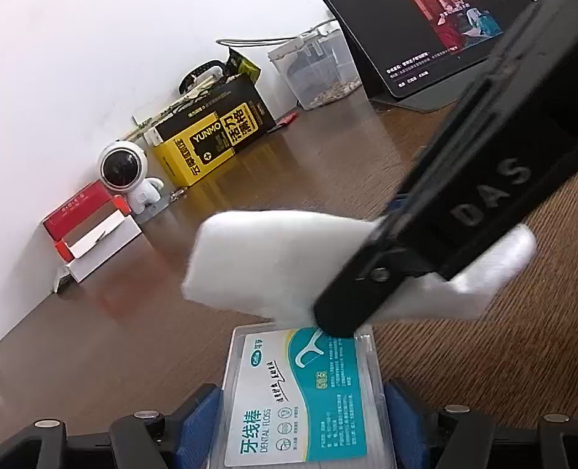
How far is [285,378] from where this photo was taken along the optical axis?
13.7 centimetres

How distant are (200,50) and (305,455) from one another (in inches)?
26.78

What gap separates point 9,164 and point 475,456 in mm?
679

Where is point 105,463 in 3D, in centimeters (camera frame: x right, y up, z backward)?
(-4.3, -5.1, -9.3)

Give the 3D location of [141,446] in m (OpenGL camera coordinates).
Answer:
(-0.031, -0.043, -0.087)

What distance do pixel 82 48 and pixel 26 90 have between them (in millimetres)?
100

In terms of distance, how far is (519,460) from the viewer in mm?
87

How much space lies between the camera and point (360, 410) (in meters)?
0.122

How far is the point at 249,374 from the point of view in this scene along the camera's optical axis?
0.140 meters

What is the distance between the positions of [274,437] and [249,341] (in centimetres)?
4.0

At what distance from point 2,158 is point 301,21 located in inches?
20.40

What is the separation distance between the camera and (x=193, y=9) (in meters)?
0.661

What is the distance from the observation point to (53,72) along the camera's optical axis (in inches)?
23.11

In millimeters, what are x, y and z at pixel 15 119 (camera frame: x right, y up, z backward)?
(-386, 173, -571)

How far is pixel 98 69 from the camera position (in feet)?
2.029

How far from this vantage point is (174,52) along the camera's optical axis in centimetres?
66.4

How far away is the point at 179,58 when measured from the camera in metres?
0.670
